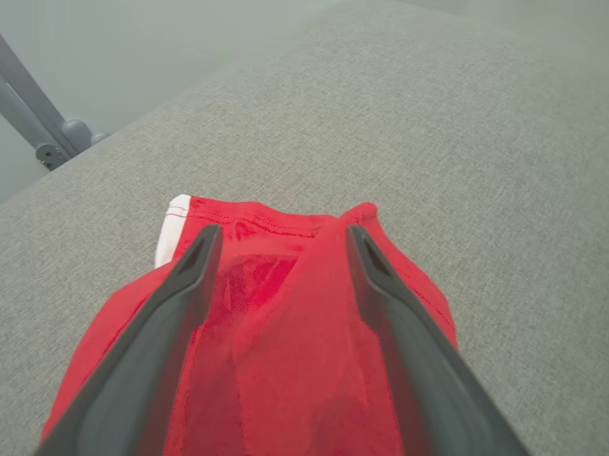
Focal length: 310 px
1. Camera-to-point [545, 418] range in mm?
Roughly 158 millimetres from the viewpoint.
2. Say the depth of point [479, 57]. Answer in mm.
Maybe 309 millimetres.
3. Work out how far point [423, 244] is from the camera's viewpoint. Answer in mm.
202 millimetres, roughly.
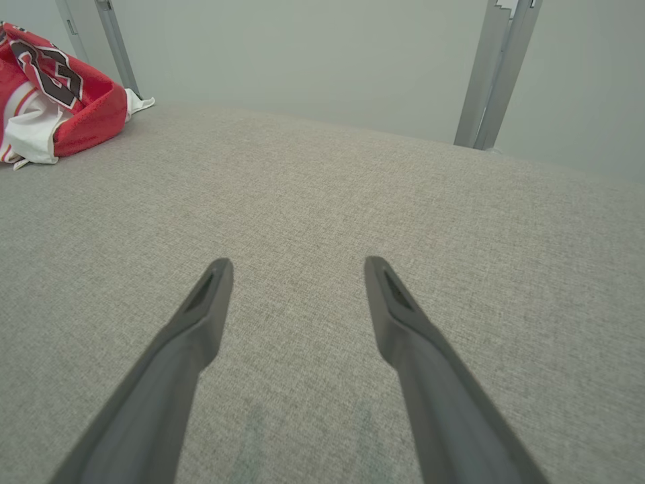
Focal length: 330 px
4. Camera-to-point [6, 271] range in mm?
Roughly 213 millimetres from the viewpoint.
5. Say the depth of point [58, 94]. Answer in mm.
Maybe 332 millimetres.
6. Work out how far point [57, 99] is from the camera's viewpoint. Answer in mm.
331 millimetres, roughly.
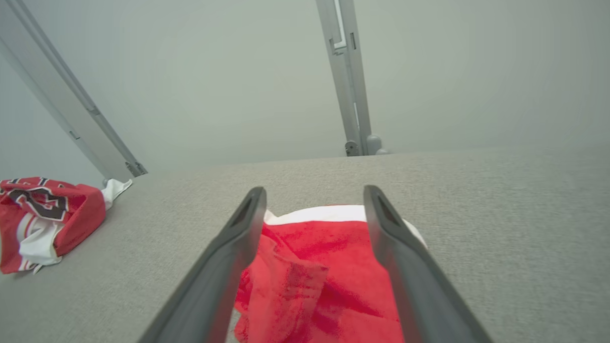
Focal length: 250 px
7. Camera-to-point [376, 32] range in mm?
Roughly 488 millimetres from the viewpoint.
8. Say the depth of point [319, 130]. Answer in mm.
Maybe 682 millimetres.
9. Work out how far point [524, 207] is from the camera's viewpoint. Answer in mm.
224 millimetres, roughly.
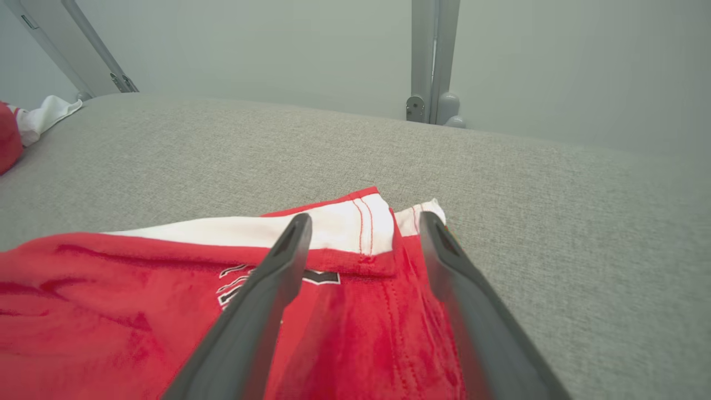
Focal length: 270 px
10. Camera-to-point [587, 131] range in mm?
Roughly 426 millimetres from the viewpoint.
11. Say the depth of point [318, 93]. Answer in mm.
Maybe 598 millimetres.
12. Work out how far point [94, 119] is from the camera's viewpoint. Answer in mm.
346 millimetres, roughly.
